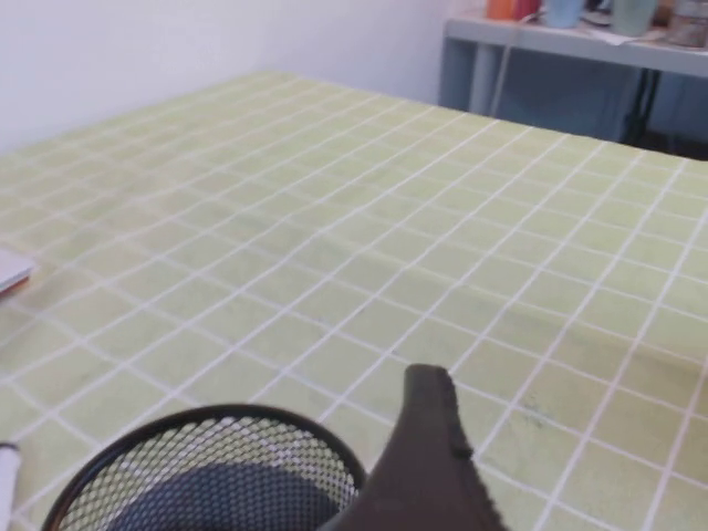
Between the spot at (242, 32) and the spot at (479, 264), the nearer to the camera turns out to be the spot at (479, 264).
The real-world distance between the spot at (454, 146) and the spot at (242, 32) is approximately 0.35m.
The distance of the spot at (479, 264) from the spot at (168, 478) is about 0.31m.
The spot at (624, 233) lies at roughly 0.52m from the camera.
In this photo, of the spot at (156, 314) and the spot at (593, 215), the more distant one is the spot at (593, 215).
Depth comparison of the spot at (454, 146) and the spot at (168, 478): the farther is the spot at (454, 146).
